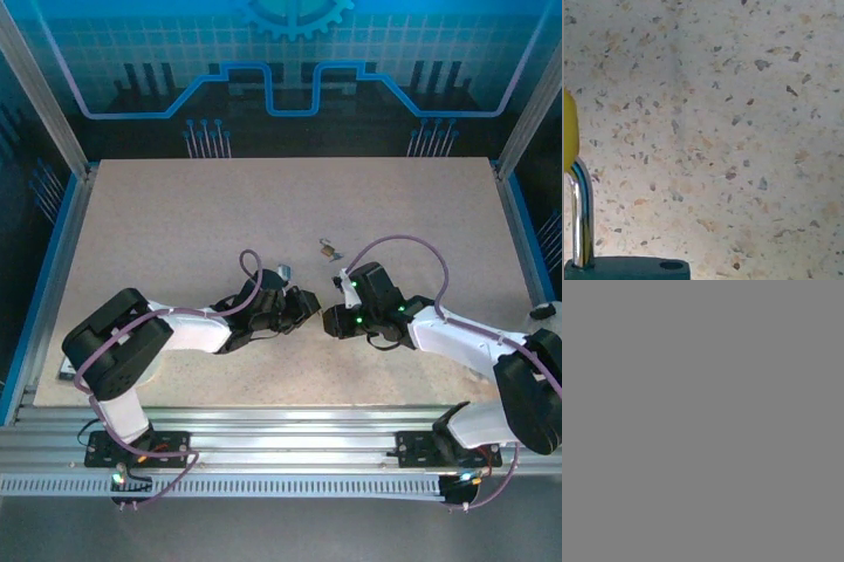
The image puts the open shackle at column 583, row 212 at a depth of 8.7 cm.
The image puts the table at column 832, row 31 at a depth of 14.0 cm.
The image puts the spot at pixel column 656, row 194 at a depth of 14.9 cm.
